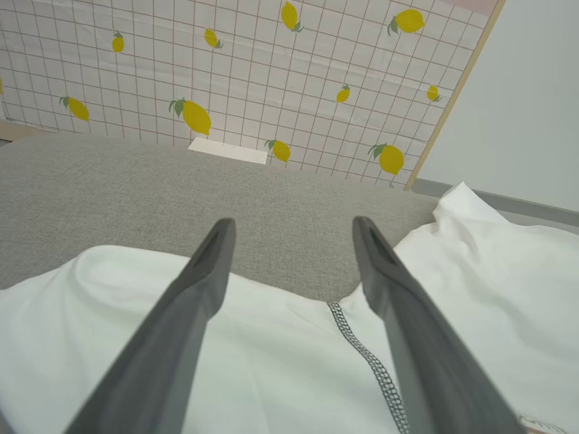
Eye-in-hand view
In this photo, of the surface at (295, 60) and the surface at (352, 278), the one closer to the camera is the surface at (352, 278).
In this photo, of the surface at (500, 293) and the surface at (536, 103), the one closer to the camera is the surface at (500, 293).
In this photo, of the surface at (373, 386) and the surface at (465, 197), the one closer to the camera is the surface at (373, 386).
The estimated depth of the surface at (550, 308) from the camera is 234 mm.
